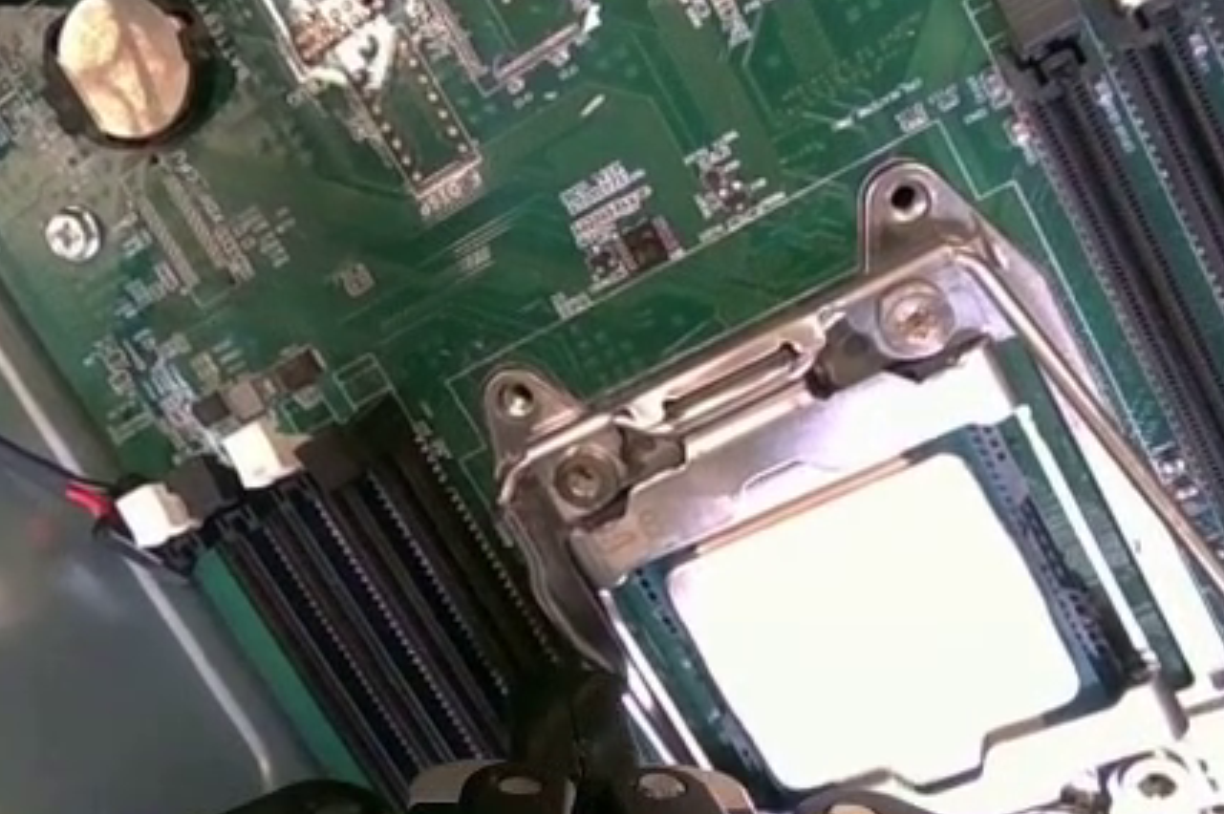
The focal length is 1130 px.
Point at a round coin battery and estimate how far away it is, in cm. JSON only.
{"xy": [130, 64], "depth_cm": 15.2}
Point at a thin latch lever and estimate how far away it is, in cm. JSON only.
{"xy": [1145, 477], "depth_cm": 12.5}
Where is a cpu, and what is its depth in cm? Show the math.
Location: (872, 629)
Edges: (731, 710), (1030, 572)
Size in pixels = sqrt((1030 - 731)^2 + (710 - 572)^2) = 329 px
Physical size ≈ 4.3 cm
Distance = focal length * physical size / size in pixels = 1130 * 4.3 / 329 = 14.8 cm
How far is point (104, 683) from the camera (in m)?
0.162
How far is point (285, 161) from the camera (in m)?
0.157
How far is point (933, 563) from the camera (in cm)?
14.3
